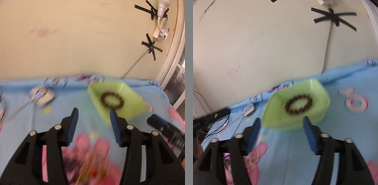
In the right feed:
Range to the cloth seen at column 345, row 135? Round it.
About 5 inches.
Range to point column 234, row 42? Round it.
About 12 inches.
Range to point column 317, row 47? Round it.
About 11 inches.
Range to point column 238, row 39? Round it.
About 11 inches.
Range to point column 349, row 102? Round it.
About 8 inches.
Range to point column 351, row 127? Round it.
About 5 inches.
